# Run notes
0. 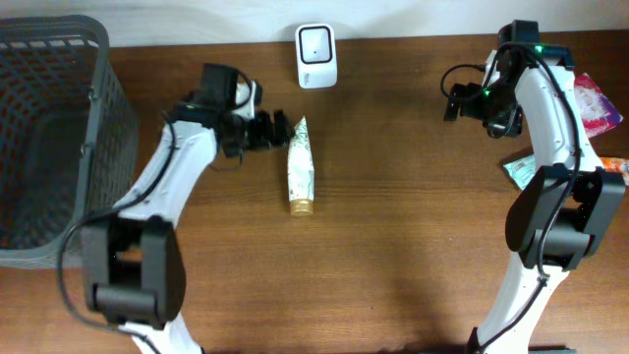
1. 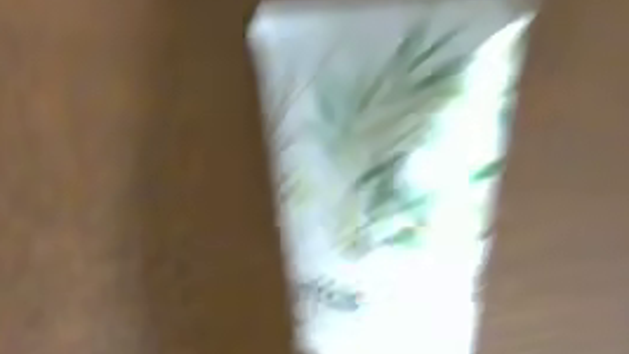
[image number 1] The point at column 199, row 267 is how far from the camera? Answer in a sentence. From the lens, the point at column 199, row 267 is about 206 millimeters away.
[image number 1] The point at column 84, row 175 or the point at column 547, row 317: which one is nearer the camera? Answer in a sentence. Between the point at column 84, row 175 and the point at column 547, row 317, the one closer to the camera is the point at column 84, row 175.
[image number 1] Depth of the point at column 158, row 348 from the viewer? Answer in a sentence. Measured from the camera, the point at column 158, row 348 is 203 millimeters away.
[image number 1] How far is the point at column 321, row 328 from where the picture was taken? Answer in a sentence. From where the picture was taken, the point at column 321, row 328 is about 210 millimeters away.
